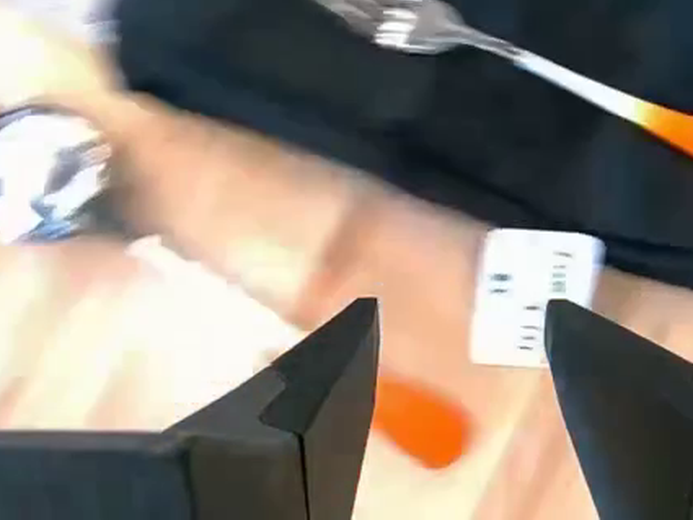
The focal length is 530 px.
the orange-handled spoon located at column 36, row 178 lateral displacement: Left by 5.5 in
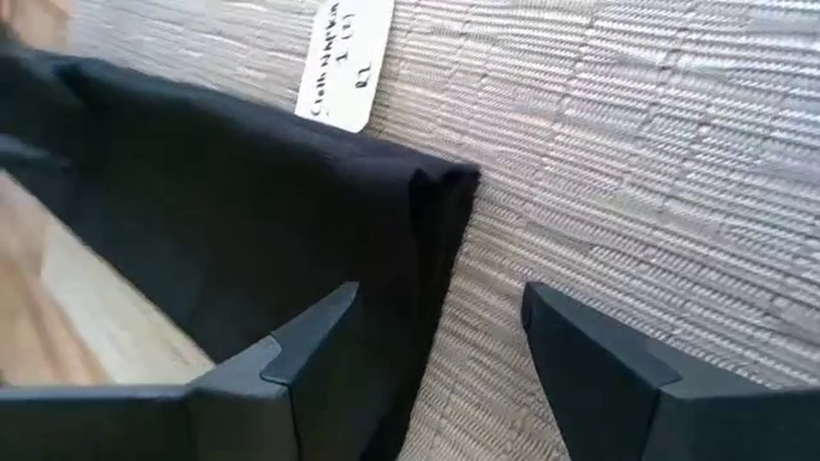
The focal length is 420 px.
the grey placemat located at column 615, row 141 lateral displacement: Right by 1.5 in
